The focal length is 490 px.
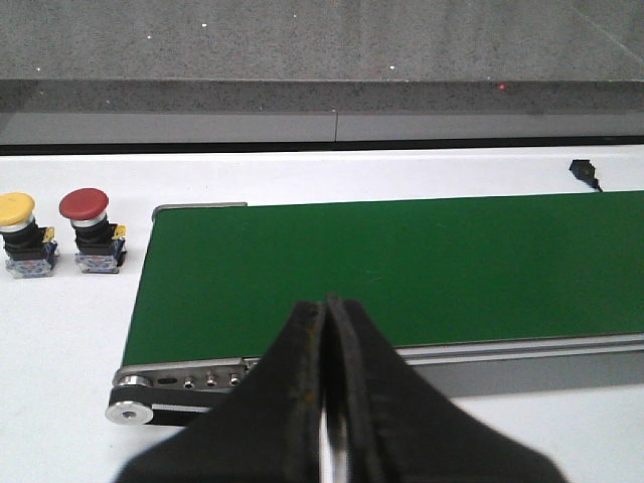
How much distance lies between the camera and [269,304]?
35.0 cm

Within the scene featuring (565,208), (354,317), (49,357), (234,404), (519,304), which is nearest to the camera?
(234,404)

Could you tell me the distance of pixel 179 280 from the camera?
0.36 meters

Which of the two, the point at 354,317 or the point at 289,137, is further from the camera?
the point at 289,137

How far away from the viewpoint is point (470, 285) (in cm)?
36.8

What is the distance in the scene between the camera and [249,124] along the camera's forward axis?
58.6 cm

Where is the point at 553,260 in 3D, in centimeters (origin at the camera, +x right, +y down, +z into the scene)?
(18.1, 3.2, 39.0)

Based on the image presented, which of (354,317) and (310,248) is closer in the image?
(354,317)

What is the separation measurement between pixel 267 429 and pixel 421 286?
1.029 feet

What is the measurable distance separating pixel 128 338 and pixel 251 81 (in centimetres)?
32.1

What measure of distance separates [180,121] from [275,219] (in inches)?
9.15

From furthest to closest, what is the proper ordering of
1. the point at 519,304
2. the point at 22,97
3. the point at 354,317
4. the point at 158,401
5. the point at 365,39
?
the point at 365,39, the point at 22,97, the point at 519,304, the point at 158,401, the point at 354,317

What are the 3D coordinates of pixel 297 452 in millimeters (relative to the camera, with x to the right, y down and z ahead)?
(-3, 27, 58)

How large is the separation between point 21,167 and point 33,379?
0.29m

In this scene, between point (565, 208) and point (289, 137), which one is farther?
point (289, 137)

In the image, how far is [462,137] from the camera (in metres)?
0.62

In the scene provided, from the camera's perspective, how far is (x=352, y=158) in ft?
1.99

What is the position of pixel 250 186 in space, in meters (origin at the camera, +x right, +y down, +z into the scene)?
(-0.082, -0.037, 0.557)

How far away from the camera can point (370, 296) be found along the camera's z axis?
1.172 ft

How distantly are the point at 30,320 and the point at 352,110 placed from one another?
387 mm

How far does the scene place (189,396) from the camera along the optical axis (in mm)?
305

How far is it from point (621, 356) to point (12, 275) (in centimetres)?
50.8

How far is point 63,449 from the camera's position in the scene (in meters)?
0.34
